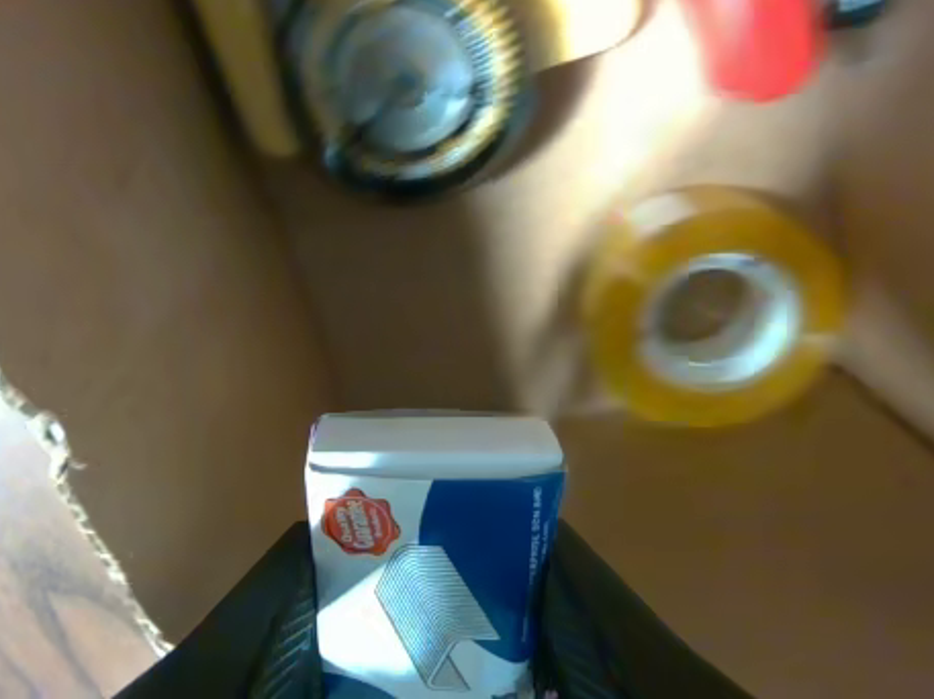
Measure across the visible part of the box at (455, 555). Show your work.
Physical span ~ 2.7 cm
Endpoints: (313, 555), (546, 555)
Apparent span = 546 - 313 = 233 px
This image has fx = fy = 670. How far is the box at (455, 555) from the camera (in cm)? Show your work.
Distance from the camera = focal length * physical span / apparent span = 670 * 2.7 / 233 = 7.8 cm
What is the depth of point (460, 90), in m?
0.12
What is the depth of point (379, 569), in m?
0.08
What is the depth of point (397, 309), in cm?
16.6
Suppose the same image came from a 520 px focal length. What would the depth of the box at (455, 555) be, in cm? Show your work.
Distance from the camera = focal length * physical span / apparent span = 520 * 2.7 / 233 = 6.0 cm
